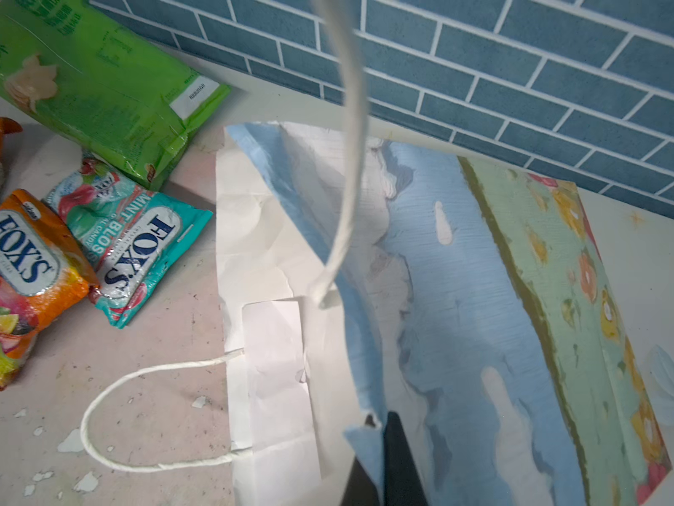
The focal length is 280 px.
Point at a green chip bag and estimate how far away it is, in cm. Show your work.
Location: (53, 55)
Edge pixels: (57, 131), (121, 26)
Apparent size = √((121 − 57)² + (131 − 26)²) = 123 px
Actual size ≈ 12.8 cm
Distance = focal length × actual size / apparent size = 280 × 12.8 / 123 = 29.1 cm
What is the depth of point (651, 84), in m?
0.320
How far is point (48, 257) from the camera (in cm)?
24.3
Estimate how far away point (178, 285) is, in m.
0.308
